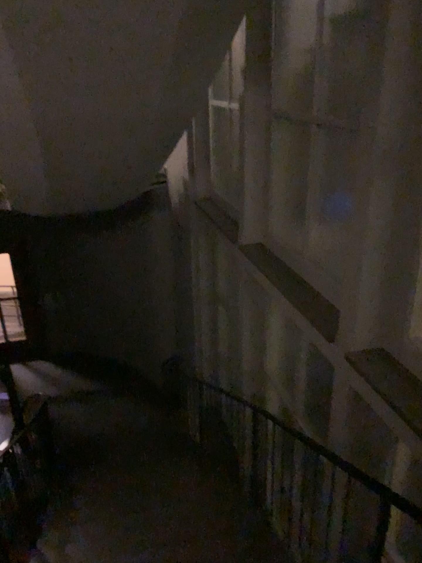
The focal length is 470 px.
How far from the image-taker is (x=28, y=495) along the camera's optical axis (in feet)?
11.3

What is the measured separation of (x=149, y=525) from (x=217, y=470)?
1133mm

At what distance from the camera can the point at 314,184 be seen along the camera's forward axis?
2.83 metres

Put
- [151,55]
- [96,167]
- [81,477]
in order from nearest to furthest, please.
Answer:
[151,55] → [96,167] → [81,477]

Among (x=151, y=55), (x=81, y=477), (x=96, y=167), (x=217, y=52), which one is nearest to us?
(x=151, y=55)

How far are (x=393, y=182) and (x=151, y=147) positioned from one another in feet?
7.94

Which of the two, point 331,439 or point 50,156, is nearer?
point 331,439

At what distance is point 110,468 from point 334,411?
309 cm

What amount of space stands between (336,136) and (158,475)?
11.5 feet

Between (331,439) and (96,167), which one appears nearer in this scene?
(331,439)

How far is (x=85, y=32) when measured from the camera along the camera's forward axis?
7.09 ft

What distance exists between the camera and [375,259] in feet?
6.89

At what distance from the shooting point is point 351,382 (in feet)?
7.47

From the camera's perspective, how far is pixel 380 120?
1874 millimetres

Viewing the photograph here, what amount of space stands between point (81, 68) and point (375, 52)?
1471 mm

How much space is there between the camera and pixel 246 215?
3631mm

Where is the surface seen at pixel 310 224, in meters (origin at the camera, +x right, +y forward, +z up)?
(0.62, 2.93, 0.32)

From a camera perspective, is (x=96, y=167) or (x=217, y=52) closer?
(x=217, y=52)

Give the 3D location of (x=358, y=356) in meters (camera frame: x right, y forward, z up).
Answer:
(0.71, 2.26, -0.39)

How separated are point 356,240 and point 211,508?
2529mm

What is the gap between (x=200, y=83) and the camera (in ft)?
9.94

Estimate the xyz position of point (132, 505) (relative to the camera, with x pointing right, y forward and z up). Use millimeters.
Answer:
(-628, 3764, -1851)

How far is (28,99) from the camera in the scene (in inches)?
105
